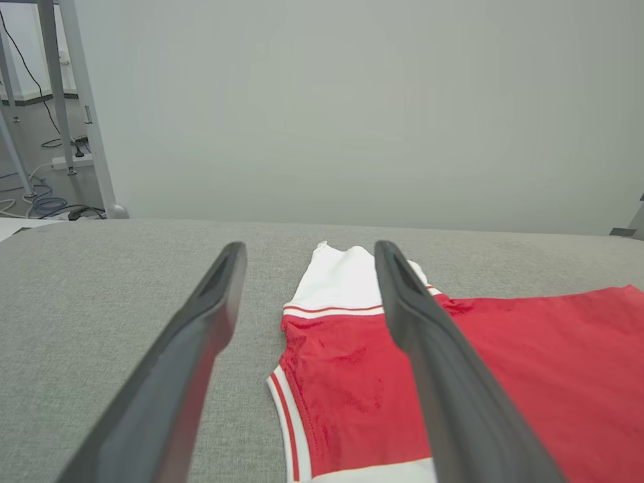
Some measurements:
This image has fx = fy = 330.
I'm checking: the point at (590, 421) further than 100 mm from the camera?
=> Yes.
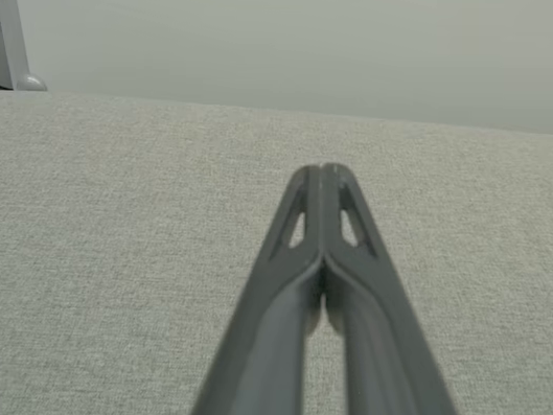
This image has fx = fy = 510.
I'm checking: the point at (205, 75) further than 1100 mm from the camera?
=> No.
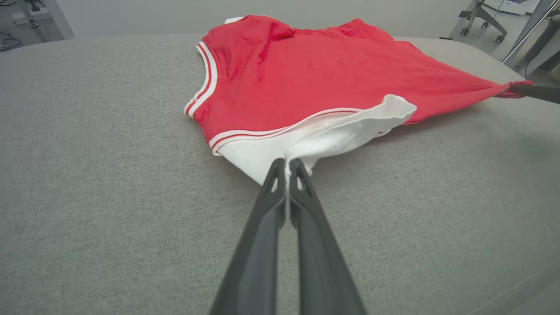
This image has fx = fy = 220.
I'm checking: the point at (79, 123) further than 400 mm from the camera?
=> No.
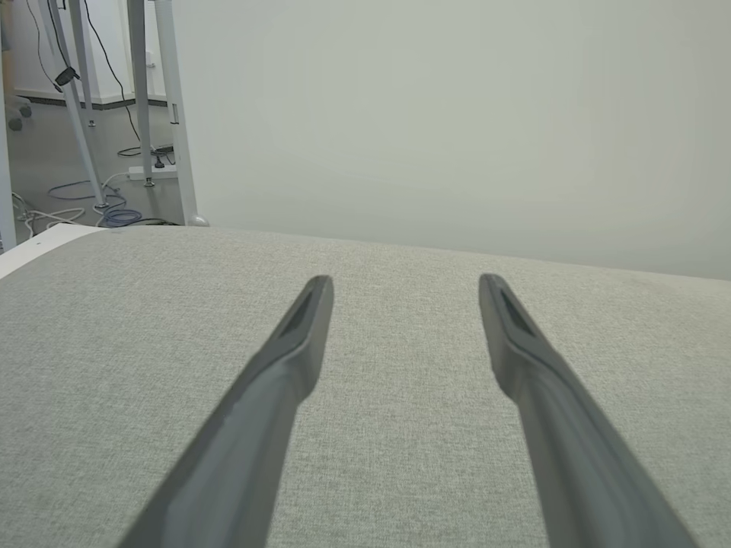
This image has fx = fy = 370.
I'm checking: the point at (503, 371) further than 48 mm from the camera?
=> Yes.
